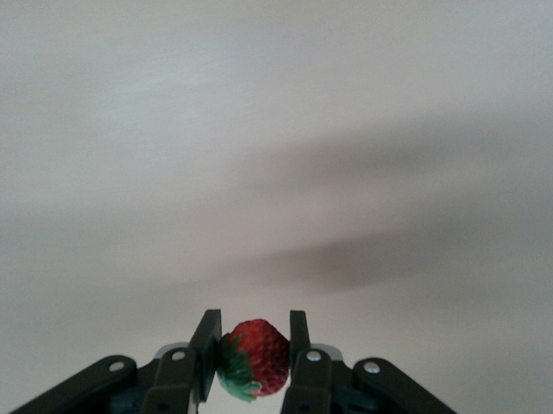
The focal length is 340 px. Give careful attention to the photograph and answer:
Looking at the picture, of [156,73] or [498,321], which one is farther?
[498,321]

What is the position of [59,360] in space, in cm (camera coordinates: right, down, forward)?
(-19.3, 13.5, 29.2)

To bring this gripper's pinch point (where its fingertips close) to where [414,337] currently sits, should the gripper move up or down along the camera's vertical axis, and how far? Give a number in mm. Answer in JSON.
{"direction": "down", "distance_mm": 46}

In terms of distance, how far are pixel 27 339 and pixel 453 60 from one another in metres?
0.400

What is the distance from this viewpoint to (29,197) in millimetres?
255

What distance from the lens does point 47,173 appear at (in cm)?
24.9

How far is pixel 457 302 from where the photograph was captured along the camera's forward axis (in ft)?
0.855

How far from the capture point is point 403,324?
10.54 inches

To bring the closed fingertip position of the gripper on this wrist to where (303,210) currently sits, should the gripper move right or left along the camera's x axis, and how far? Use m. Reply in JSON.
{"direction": "right", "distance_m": 0.029}

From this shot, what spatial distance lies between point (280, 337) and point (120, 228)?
174 mm

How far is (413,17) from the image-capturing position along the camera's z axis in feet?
0.692

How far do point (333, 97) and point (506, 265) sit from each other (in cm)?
18.2

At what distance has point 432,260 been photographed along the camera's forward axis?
0.829 feet

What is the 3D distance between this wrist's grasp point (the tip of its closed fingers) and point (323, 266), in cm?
10.5

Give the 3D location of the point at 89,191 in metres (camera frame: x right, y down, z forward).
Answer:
(-0.143, -0.013, 0.251)

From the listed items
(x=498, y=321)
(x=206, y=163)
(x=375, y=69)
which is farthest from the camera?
(x=498, y=321)

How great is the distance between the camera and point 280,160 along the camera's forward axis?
23.9 cm

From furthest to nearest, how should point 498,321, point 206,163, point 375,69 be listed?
1. point 498,321
2. point 206,163
3. point 375,69

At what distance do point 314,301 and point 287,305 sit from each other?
0.022 metres

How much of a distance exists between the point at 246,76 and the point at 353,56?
2.84 inches

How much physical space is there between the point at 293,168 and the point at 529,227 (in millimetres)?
179

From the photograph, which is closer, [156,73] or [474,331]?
[156,73]

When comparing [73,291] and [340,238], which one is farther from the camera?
[73,291]

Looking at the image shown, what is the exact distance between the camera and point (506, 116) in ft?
0.734

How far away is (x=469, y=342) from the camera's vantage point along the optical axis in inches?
10.61

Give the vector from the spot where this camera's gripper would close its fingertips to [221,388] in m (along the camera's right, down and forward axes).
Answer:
(-0.039, 0.098, 0.127)

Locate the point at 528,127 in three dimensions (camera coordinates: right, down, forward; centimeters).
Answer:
(17.0, -5.5, 22.5)
